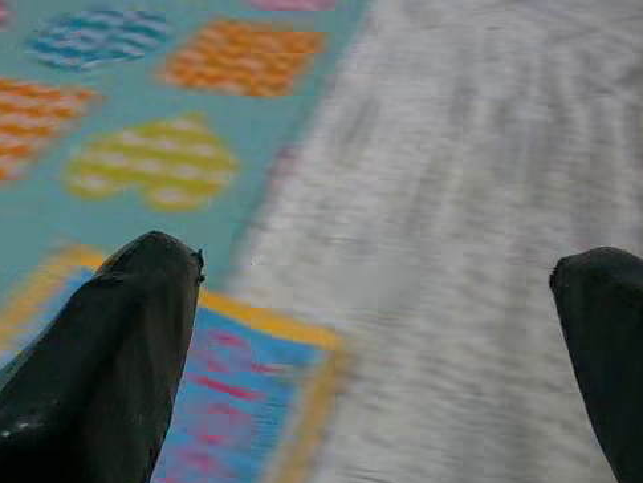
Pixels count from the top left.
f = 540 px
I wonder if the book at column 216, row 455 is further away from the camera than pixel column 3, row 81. no
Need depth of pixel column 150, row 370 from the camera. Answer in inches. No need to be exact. 3 in
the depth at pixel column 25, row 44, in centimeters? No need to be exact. 55 cm
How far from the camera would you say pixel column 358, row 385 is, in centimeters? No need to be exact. 29 cm
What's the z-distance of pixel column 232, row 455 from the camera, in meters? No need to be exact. 0.25 m
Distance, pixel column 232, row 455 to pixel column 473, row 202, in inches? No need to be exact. 9 in
